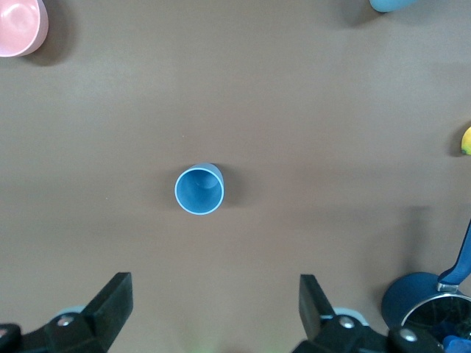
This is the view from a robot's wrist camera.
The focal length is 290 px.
**Question:** Tell me the end-effector-frame translation to the cup @ [200, 184]. Report lengths in centimetres. Answer in a sentence.
**Answer:** You'd move 5.7 cm left, 0.1 cm up and 39.6 cm forward.

